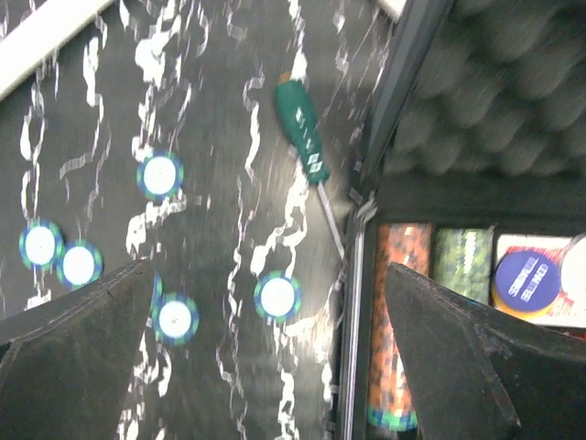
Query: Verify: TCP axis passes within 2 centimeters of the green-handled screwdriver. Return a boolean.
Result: False
